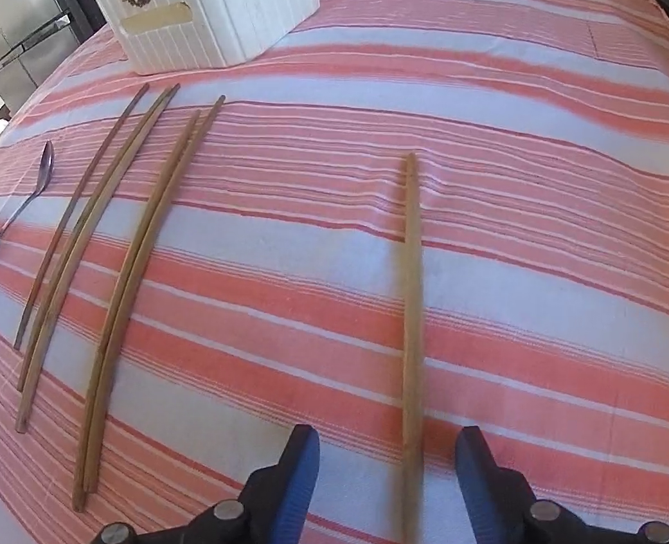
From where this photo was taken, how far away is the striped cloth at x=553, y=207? 15.1cm
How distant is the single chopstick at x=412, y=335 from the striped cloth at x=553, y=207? 8.6cm
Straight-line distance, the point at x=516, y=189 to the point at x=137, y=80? 34.2cm
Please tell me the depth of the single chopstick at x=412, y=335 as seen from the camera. 13.6cm
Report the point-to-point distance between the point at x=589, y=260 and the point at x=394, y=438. 10.4cm
